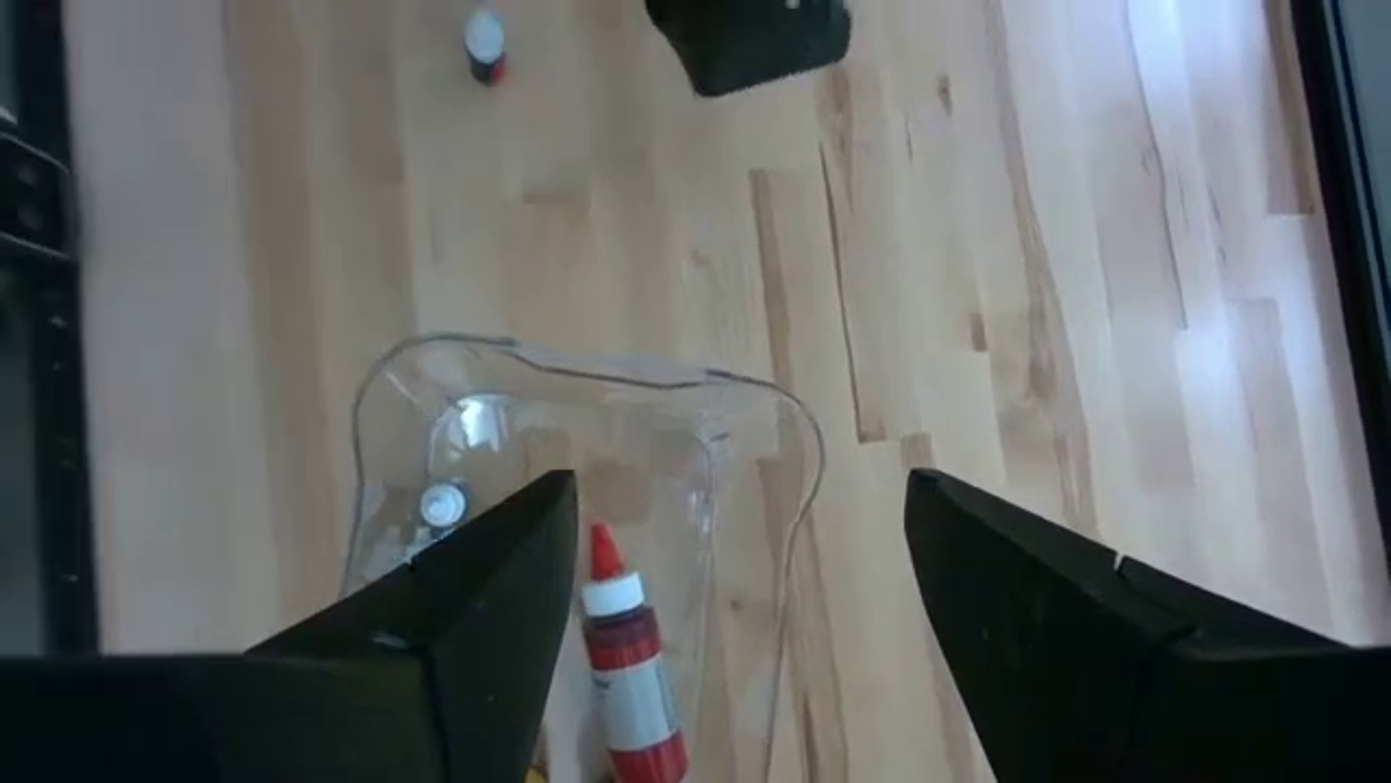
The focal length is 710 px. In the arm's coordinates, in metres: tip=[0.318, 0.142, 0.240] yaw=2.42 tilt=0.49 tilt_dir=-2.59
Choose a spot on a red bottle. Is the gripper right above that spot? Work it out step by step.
Red bottle: pixel (644, 740)
Going straight down, the gripper lands at: (636, 477)
Error right in the picture: about 0.003 m
Error up in the picture: about -0.115 m
Picture right, in the arm's axes = (cos(yaw), sin(yaw)) = (cos(2.42), sin(2.42)) = (-0.751, 0.661)
Picture up, in the arm's axes = (-sin(yaw), cos(yaw)) = (-0.661, -0.751)
Move = error right * picture right + error up * picture up = 0.003 * (-0.751, 0.661) + (-0.115) * (-0.661, -0.751) = (0.074, 0.088) m
Goal = tip + move = (0.318, 0.142) + (0.074, 0.088) = (0.392, 0.230) m
Distance to move = sqrt(0.074^2 + 0.088^2) = 0.115 m
Lined up (within 0.02 m)? 0.115 >= 0.02, so no
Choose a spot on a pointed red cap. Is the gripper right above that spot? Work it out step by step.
Pointed red cap: pixel (605, 562)
Going straight down, the gripper lands at: (636, 477)
Error right in the picture: about -0.015 m
Error up in the picture: about -0.039 m
Picture right, in the arm's axes = (cos(yaw), sin(yaw)) = (cos(2.42), sin(2.42)) = (-0.751, 0.661)
Picture up, in the arm's axes = (-sin(yaw), cos(yaw)) = (-0.661, -0.751)
Move = error right * picture right + error up * picture up = -0.015 * (-0.751, 0.661) + (-0.039) * (-0.661, -0.751) = (0.037, 0.019) m
Goal = tip + move = (0.318, 0.142) + (0.037, 0.019) = (0.355, 0.161) m
Distance to move = sqrt(0.037^2 + 0.019^2) = 0.042 m
Lined up (within 0.02 m)? 0.042 >= 0.02, so no
